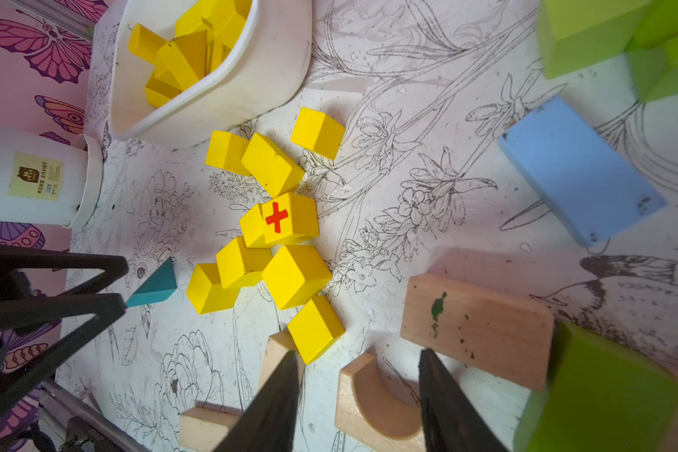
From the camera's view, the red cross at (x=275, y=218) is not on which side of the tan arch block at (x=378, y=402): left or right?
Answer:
right
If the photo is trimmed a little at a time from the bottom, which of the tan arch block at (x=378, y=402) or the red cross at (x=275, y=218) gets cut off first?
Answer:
the tan arch block
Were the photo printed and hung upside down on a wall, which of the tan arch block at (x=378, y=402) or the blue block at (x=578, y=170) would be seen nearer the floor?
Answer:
the blue block
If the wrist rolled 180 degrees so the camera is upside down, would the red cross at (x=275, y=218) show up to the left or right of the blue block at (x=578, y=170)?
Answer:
right
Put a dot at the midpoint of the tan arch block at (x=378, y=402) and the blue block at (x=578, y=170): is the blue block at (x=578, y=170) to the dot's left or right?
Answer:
right
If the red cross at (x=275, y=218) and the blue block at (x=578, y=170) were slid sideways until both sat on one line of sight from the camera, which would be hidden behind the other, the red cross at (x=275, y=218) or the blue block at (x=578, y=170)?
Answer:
the red cross
